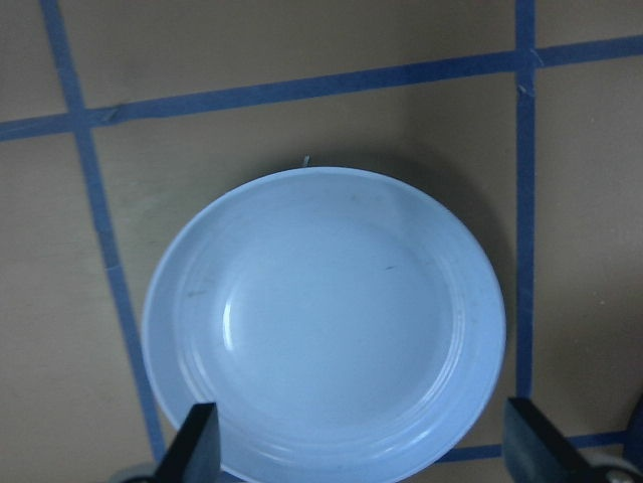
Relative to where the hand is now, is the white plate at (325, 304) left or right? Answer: Left, that's it.
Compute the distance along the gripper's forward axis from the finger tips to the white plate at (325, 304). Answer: 11.4 centimeters along the approach axis.
